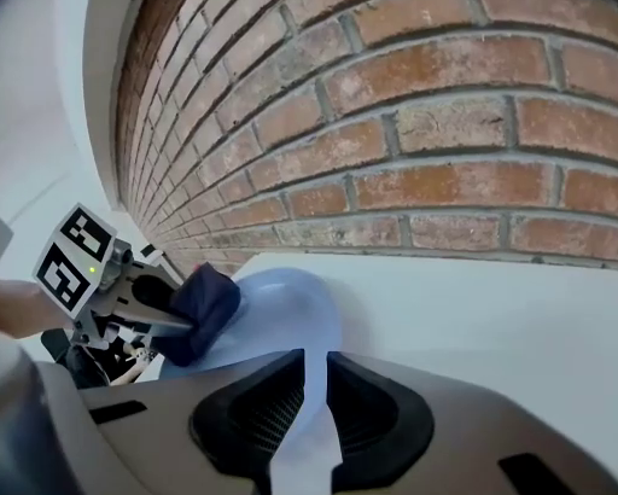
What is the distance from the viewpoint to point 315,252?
0.34 m

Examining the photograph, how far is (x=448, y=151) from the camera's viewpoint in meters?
0.15

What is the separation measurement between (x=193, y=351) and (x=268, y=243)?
265mm

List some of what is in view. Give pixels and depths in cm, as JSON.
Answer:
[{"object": "cloth", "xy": [203, 302], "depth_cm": 19.3}]

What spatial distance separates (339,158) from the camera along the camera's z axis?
0.706ft

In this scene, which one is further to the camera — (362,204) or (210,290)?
(362,204)

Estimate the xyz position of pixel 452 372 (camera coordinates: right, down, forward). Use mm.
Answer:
(122, 105, 110)

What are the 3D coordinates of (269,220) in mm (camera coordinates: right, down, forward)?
(-78, -54, 357)

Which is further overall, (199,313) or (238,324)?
(238,324)

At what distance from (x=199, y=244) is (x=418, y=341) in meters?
0.77

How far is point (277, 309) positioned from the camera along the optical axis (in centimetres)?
24.0

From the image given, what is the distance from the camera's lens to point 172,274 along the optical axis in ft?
4.67

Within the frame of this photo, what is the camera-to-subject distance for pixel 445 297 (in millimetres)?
169

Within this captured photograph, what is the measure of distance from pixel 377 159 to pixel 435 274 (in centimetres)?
15.6

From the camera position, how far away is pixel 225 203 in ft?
1.34

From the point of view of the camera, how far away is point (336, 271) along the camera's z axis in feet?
0.92

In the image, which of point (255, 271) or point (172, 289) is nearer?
point (172, 289)

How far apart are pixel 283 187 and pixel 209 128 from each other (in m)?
0.19
